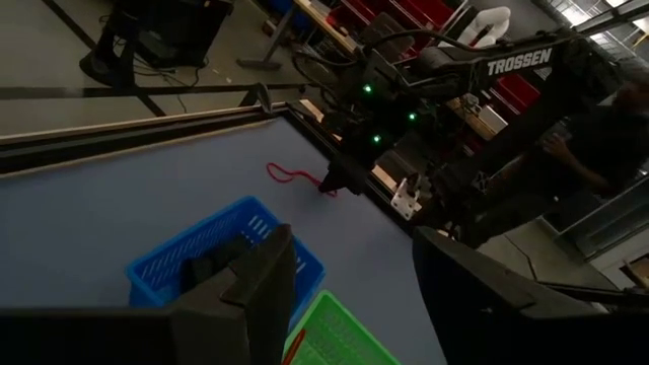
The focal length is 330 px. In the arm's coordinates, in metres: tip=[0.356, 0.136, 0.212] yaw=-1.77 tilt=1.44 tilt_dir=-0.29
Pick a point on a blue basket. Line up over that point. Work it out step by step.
Blue basket: at (246, 219)
Spot straight below the gripper: below the image
Gap right in the image: about 0.002 m
Gap up in the image: about 0.197 m
Image right, in the arm's axes = (cos(yaw), sin(yaw)) = (cos(-1.77), sin(-1.77)) = (-0.198, -0.980)
Image up, in the arm's axes = (-sin(yaw), cos(yaw)) = (0.980, -0.198)
Move = gap right * image right + gap up * image up = 0.002 * (-0.198, -0.980) + 0.197 * (0.980, -0.198) = (0.193, -0.041) m
New position = tip + move = (0.356, 0.136) + (0.193, -0.041) = (0.549, 0.095) m
Length of the move = sqrt(0.193^2 + (-0.041)^2) = 0.197 m
Lined up before moving (within 0.02 m)? 0.197 >= 0.02, so no
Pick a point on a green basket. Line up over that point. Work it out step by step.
Green basket: at (339, 343)
Spot straight below the gripper: below the image
Gap right in the image: about 0.132 m
Gap up in the image: about 0.115 m
Image right, in the arm's axes = (cos(yaw), sin(yaw)) = (cos(-1.77), sin(-1.77)) = (-0.198, -0.980)
Image up, in the arm's axes = (-sin(yaw), cos(yaw)) = (0.980, -0.198)
Move = gap right * image right + gap up * image up = 0.132 * (-0.198, -0.980) + 0.115 * (0.980, -0.198) = (0.087, -0.152) m
New position = tip + move = (0.356, 0.136) + (0.087, -0.152) = (0.443, -0.016) m
Length of the move = sqrt(0.087^2 + (-0.152)^2) = 0.175 m
Lined up before moving (within 0.02 m)? 0.175 >= 0.02, so no
